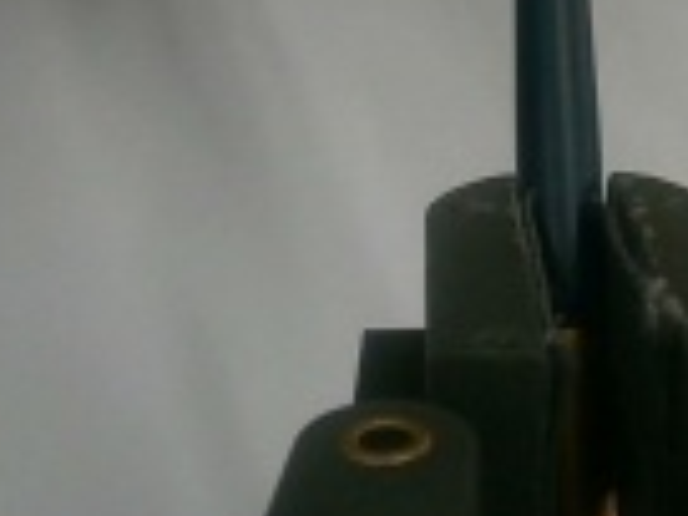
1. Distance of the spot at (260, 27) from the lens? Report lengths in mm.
241 millimeters.
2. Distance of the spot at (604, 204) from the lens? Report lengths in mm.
100 millimeters.
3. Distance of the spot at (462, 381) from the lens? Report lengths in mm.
79 millimeters.
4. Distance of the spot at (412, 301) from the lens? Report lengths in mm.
204 millimeters.
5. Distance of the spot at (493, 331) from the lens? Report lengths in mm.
81 millimeters.
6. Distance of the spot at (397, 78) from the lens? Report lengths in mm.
237 millimeters.
